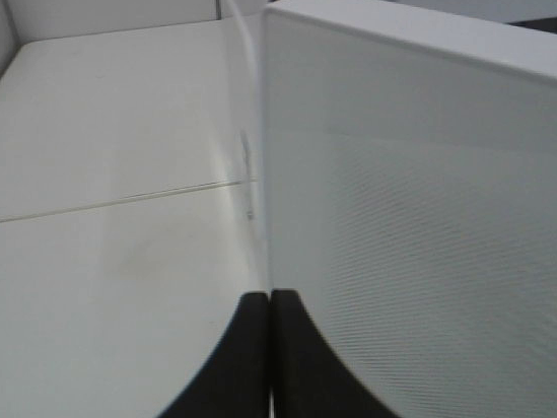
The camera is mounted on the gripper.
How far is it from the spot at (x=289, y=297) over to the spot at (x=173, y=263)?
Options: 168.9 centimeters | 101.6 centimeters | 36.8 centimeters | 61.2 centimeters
36.8 centimeters
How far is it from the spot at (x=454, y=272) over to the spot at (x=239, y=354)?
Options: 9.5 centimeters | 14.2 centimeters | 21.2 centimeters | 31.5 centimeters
14.2 centimeters
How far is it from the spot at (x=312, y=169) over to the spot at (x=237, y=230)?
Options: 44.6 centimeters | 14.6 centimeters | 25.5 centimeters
25.5 centimeters
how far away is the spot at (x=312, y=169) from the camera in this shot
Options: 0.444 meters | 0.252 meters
0.252 meters
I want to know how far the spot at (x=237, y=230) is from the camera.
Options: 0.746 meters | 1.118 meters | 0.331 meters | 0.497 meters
0.497 meters
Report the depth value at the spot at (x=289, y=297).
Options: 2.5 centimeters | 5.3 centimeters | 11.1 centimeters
11.1 centimeters
